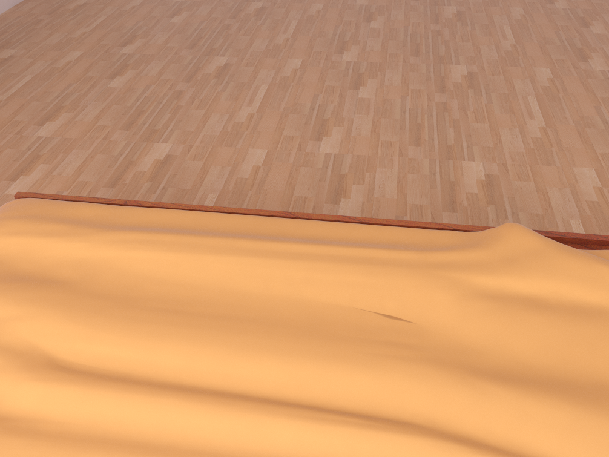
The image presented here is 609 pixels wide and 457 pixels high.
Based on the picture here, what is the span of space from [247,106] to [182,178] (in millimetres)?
549

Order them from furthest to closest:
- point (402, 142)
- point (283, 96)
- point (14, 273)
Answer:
point (283, 96) > point (402, 142) > point (14, 273)

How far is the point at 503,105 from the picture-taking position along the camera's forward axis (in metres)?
2.18

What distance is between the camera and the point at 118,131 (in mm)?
2111

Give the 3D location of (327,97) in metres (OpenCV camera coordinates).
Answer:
(0.10, -0.56, 2.28)

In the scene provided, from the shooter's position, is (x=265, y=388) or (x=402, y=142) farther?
(x=402, y=142)

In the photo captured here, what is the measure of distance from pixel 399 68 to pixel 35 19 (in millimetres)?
2171

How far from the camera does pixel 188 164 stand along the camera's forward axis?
1.92 meters

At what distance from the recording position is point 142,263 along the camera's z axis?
1061mm

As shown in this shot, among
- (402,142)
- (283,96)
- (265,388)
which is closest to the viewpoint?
(265,388)

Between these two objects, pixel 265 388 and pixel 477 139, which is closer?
pixel 265 388

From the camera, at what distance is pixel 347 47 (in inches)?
105

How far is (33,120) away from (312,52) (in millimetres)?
1300

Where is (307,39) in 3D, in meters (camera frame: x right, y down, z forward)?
(0.01, -0.98, 2.78)

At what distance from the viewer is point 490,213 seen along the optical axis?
1.66m

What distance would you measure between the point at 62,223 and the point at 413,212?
3.30 feet

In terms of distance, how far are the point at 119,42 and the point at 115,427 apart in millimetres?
2500

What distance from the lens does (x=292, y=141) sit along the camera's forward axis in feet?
6.61

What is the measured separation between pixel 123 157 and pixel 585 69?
2.03 metres

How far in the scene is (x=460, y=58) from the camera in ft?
8.33

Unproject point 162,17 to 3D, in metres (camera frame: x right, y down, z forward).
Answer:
(-0.82, -1.21, 3.09)

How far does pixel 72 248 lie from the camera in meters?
1.09

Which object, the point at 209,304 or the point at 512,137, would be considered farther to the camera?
the point at 512,137
